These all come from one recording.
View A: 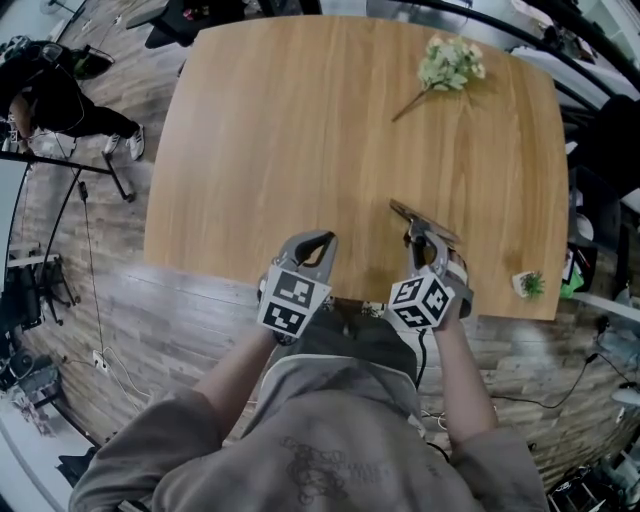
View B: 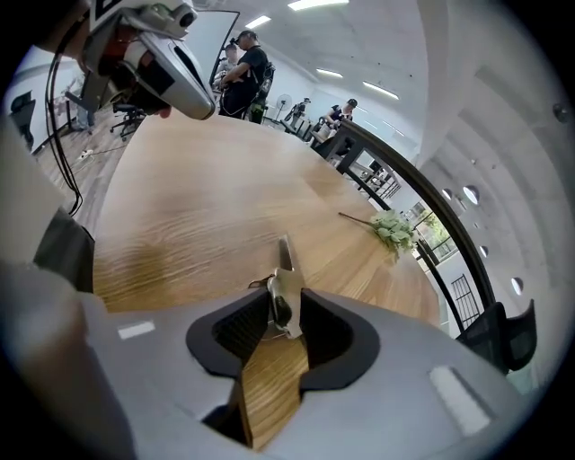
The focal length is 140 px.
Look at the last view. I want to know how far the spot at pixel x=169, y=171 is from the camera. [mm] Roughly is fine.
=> approximately 178 mm
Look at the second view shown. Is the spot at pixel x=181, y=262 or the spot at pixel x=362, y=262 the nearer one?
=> the spot at pixel x=181, y=262
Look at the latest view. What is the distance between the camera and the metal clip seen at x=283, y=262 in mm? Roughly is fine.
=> approximately 173 mm
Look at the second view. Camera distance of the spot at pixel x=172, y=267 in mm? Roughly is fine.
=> approximately 108 mm
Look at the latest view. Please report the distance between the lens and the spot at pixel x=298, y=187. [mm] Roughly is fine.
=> approximately 330 mm
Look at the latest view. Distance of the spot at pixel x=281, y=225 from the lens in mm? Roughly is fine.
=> approximately 217 mm
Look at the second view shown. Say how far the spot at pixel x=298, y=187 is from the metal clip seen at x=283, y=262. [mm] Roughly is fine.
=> approximately 215 mm
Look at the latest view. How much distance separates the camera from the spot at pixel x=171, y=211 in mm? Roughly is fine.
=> approximately 142 mm
